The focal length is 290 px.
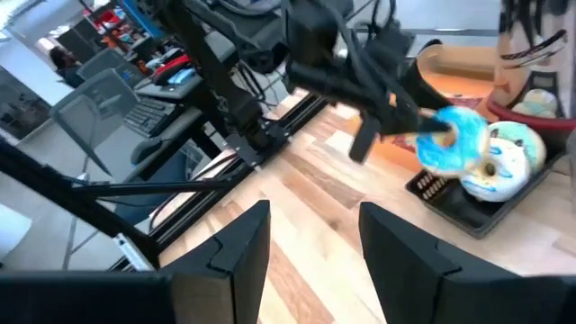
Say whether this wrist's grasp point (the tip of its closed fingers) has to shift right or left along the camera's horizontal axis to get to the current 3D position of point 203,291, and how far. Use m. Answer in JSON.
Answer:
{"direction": "left", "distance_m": 0.025}

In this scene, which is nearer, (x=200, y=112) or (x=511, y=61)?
(x=511, y=61)

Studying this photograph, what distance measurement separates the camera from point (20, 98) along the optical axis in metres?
4.359

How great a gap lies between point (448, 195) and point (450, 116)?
14.3 cm

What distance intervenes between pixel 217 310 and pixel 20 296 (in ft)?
0.095

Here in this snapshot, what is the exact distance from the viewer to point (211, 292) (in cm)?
5.2

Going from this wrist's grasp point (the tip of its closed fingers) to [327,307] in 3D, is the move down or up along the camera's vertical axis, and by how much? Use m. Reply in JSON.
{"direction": "down", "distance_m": 0.184}

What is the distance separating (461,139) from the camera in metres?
0.332

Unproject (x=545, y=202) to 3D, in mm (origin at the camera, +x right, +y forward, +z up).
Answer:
(321, 362, -48)

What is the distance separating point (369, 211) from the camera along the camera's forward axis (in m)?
0.095

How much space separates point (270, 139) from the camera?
73.0 centimetres

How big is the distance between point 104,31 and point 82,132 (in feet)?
9.516

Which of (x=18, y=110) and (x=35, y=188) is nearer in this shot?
(x=35, y=188)

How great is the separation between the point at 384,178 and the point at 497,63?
231mm

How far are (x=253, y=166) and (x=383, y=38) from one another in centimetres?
46.9

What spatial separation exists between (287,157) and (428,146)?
38.0cm

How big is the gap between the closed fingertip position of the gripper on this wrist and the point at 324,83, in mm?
274

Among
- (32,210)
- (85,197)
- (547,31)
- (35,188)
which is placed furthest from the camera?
(32,210)

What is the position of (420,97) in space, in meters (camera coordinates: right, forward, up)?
(0.165, 0.365, 0.083)

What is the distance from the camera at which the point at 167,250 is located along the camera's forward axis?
67.8 cm

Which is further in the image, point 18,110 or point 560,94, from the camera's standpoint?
point 18,110

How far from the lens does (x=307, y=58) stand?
0.338m

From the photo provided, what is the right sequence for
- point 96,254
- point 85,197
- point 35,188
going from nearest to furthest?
point 35,188
point 85,197
point 96,254

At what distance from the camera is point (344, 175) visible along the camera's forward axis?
0.565 m

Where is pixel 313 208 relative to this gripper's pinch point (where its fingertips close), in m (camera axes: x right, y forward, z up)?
(0.036, 0.438, -0.065)

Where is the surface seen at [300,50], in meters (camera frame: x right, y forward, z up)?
(0.013, 0.330, 0.128)

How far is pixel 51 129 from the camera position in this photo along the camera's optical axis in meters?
4.976
